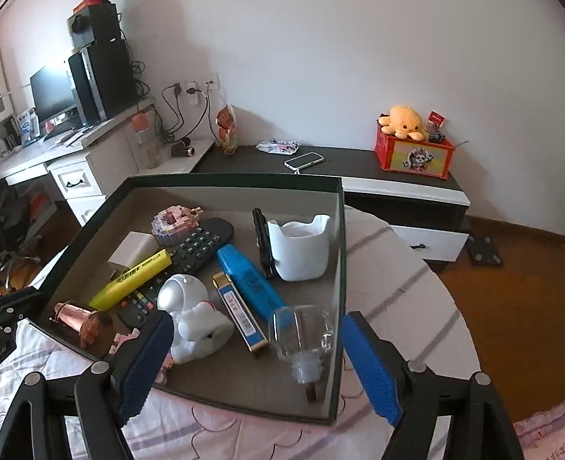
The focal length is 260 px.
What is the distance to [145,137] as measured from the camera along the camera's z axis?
95.5 cm

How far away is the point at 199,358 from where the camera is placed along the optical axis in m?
0.180

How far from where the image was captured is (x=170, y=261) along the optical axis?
8.85 inches

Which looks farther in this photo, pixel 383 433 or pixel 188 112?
pixel 188 112

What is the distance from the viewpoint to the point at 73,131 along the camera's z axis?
0.858 m

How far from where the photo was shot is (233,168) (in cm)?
105.8

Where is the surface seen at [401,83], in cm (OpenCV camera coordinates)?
(54.3, -65.1, 93.5)

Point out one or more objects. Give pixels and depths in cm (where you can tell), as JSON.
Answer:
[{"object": "clear glass bottle", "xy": [301, 339]}, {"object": "white cup holder", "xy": [298, 248], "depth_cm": 21.4}, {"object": "blue case", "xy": [250, 284], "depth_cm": 21.7}]

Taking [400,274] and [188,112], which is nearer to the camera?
[400,274]

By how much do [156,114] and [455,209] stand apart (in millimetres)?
1468

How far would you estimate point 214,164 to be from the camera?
1.094 m

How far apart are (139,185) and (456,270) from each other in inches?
53.41

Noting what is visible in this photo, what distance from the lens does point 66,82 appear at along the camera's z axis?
844mm

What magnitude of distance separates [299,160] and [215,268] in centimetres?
90.2

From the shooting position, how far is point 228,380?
0.168 m

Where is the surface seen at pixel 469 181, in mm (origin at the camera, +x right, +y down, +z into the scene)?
(1058, -285, 1163)

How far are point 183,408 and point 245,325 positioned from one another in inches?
3.28

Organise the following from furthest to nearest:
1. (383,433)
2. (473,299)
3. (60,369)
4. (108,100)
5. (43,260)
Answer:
(43,260)
(473,299)
(108,100)
(60,369)
(383,433)
